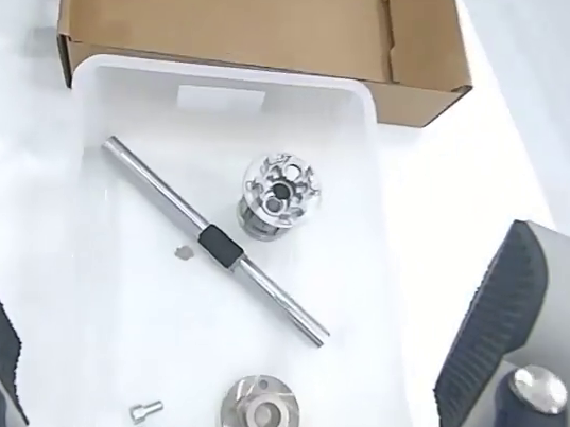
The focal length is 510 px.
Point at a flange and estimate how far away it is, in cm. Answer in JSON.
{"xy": [258, 416], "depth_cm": 35.5}
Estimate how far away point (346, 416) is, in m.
0.37
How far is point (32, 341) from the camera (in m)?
0.34
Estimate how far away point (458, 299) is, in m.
0.42
